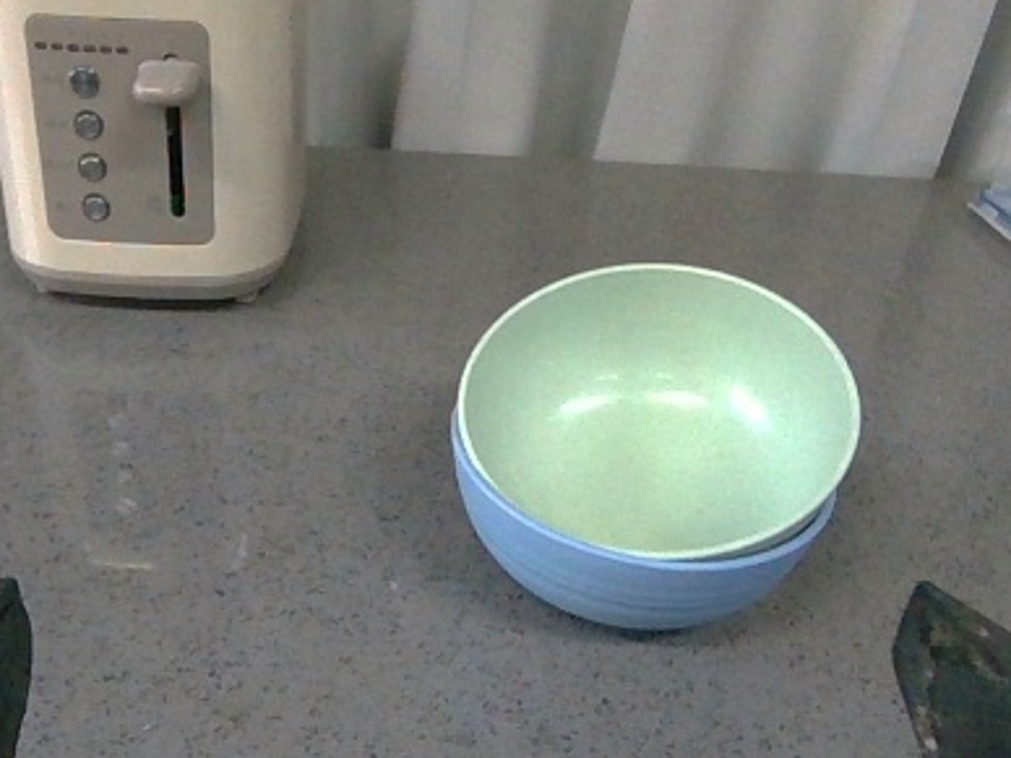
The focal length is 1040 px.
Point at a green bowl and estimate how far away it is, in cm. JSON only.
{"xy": [660, 410], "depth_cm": 41.6}
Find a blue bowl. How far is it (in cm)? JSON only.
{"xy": [598, 582], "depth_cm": 33.2}
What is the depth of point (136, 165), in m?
0.488
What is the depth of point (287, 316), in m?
0.554
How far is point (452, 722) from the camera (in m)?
0.325
